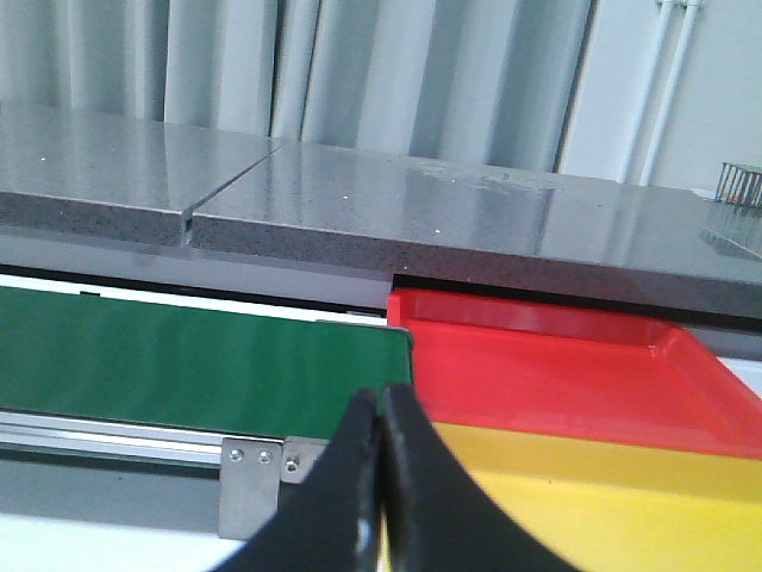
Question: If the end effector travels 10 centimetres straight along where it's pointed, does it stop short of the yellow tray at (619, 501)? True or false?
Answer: True

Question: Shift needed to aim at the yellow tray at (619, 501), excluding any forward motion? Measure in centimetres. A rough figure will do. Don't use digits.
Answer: Right by sixteen centimetres, down by twenty-two centimetres

